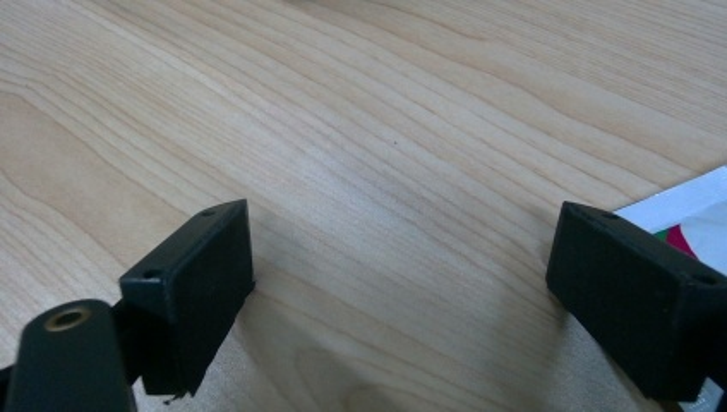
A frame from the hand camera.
[request] I'm trying to tell which is farther from the camera, pixel [235, 126] or the box at [695, 213].
(a) the box at [695, 213] (b) pixel [235, 126]
[reply] b
[request] From this vantage point, how far off is pixel [475, 198]?
(a) 0.242m (b) 0.052m (c) 0.024m (d) 0.112m
[reply] d
[request] distance camera pixel [414, 110]
(a) 0.059m (b) 0.128m (c) 0.277m (d) 0.027m
[reply] b
[request] Please compute the straight-line distance between the box at [695, 213] and pixel [235, 126].
(a) 0.095m (b) 0.135m
[reply] b
[request] Say the depth of pixel [597, 153].
(a) 0.208m (b) 0.120m
[reply] b
[request] I want the one farther from the camera, pixel [261, 64] or pixel [246, 294].
(a) pixel [261, 64] (b) pixel [246, 294]
[reply] a
